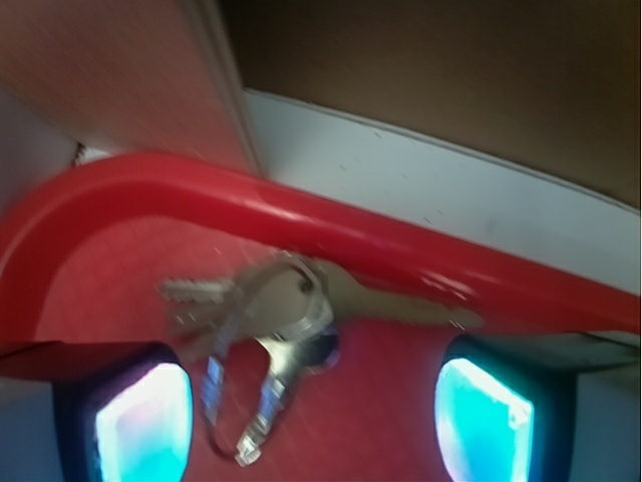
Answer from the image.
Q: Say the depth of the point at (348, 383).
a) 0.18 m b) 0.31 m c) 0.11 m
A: c
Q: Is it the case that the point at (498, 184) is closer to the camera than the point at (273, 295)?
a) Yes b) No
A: b
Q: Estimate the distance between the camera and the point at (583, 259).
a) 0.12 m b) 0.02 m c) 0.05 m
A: a
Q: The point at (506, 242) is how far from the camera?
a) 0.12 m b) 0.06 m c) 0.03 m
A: a
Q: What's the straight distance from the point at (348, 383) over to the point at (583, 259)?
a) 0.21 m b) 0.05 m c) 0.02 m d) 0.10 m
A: d
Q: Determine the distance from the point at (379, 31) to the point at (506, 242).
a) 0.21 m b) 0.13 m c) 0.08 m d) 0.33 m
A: c
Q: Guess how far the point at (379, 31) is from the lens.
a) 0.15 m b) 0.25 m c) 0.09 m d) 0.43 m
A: c
